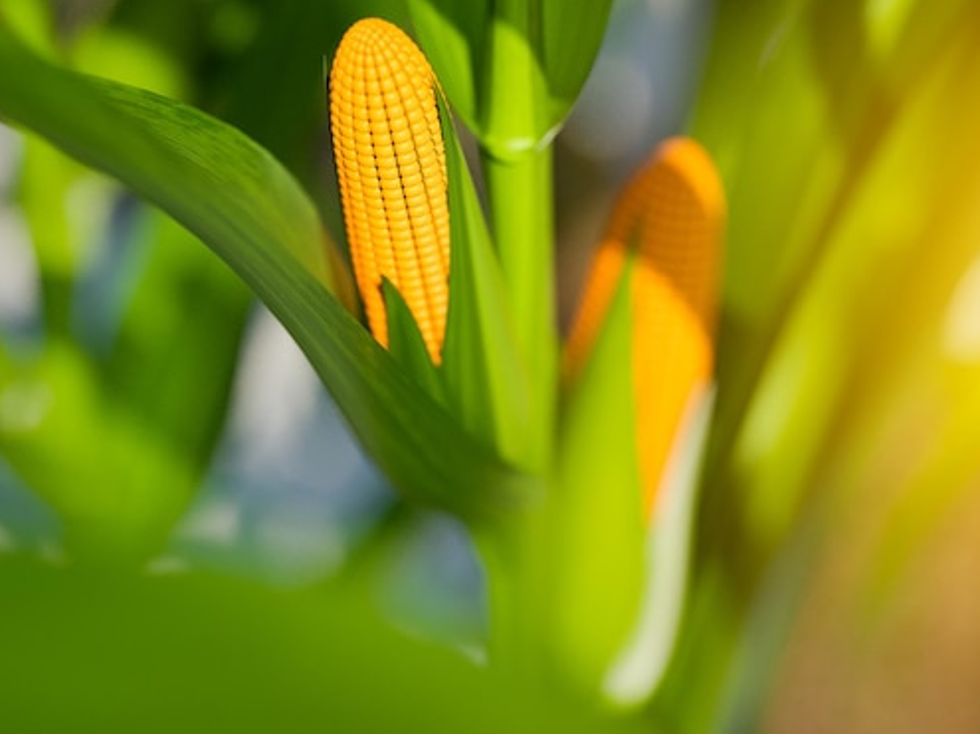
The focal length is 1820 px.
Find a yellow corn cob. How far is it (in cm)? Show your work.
Pixel: (660, 291)
Edge pixels: (648, 513), (672, 141)
Size in the image = sqrt((672 - 648)^2 + (513 - 141)^2) = 373 px
Real size: about 13.9 cm
Distance from the camera = focal length * real size / size in the image = 1820 * 13.9 / 373 = 67.8 cm
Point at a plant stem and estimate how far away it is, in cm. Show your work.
Pixel: (531, 275)
Edge pixels: (519, 157), (547, 465)
Size in the image = sqrt((547 - 519)^2 + (465 - 157)^2) = 309 px
Real size: about 10.4 cm
Distance from the camera = focal length * real size / size in the image = 1820 * 10.4 / 309 = 61.3 cm
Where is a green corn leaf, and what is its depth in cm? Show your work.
Pixel: (600, 503)
Edge pixels: (588, 689), (632, 258)
Size in the image = sqrt((632 - 588)^2 + (689 - 258)^2) = 433 px
Real size: about 16.2 cm
Distance from the camera = focal length * real size / size in the image = 1820 * 16.2 / 433 = 68.1 cm
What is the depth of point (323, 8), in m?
0.73
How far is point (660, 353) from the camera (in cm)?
68.3
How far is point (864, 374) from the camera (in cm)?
76.5
